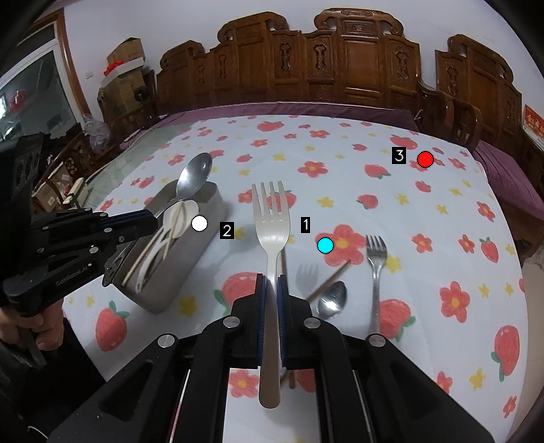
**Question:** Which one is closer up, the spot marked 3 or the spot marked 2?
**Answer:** The spot marked 2

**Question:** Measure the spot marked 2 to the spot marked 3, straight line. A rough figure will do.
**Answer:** 50 centimetres

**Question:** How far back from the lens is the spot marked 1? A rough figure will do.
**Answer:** 27 centimetres

